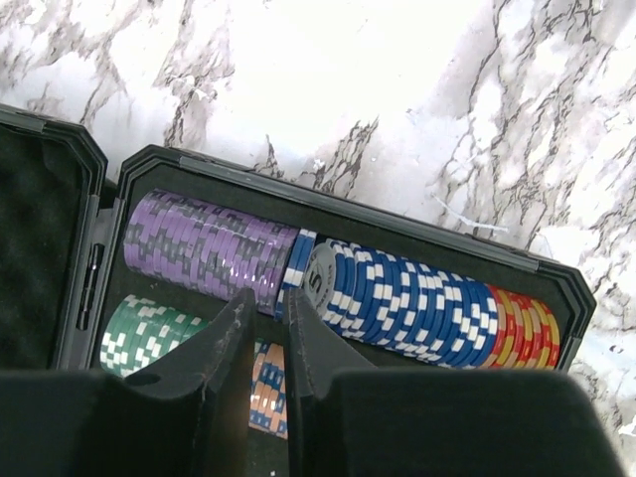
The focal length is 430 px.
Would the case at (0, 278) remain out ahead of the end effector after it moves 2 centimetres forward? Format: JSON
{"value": true}
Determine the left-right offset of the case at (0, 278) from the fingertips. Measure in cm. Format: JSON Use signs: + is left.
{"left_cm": 13.0}
